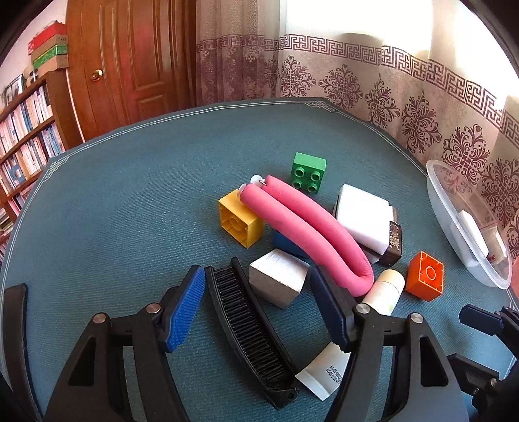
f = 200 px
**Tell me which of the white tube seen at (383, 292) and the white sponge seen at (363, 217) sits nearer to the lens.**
Closer: the white tube

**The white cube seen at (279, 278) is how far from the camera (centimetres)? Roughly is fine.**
I'd say 11 cm.

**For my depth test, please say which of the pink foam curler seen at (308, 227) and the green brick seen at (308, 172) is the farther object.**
It would be the green brick.

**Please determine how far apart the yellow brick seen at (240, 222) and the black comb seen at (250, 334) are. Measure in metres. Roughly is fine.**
Straight line: 0.08 m.

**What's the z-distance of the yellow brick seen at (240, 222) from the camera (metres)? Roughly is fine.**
It's about 0.14 m away.

